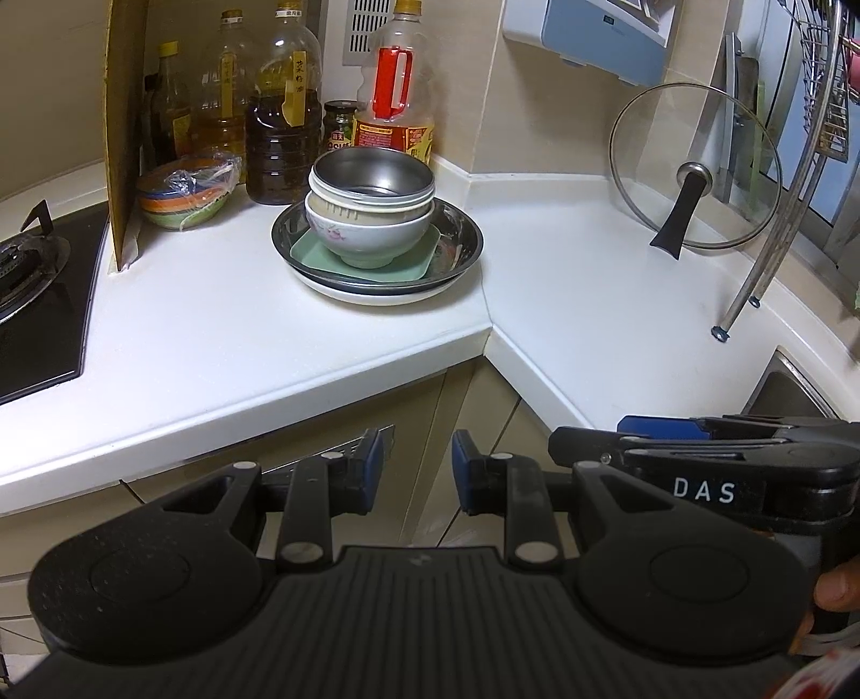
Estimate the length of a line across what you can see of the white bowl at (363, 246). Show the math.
Physical span ≈ 9.8 cm
Opposite edges: (316, 233), (420, 239)
Span in the image = √((420 - 316)² + (239 - 233)²) = 104 px
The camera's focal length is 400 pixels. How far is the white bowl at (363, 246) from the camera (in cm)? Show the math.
Distance from the camera = focal length × physical span / span in the image = 400 × 9.8 / 104 = 37.7 cm
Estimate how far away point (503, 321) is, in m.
0.393
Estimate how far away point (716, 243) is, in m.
0.611
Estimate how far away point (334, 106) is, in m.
0.534
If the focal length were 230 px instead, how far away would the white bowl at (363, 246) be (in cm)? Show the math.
Distance from the camera = focal length × physical span / span in the image = 230 × 9.8 / 104 = 21.7 cm
